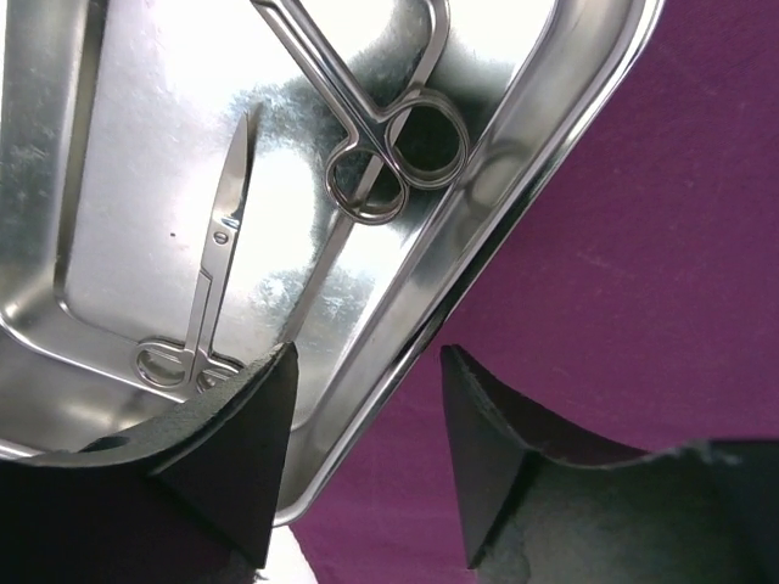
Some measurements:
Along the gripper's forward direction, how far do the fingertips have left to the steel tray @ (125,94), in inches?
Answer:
Roughly 2.5 in.
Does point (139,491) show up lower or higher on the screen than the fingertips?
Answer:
Point (139,491) is lower in the camera image.
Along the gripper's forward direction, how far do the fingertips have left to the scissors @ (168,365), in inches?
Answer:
Roughly 1.1 in.
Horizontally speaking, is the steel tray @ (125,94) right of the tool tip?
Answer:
No
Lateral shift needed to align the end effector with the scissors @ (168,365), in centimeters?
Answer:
My estimate is 9.3 cm to the left.
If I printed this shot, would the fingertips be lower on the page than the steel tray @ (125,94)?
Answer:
Yes.
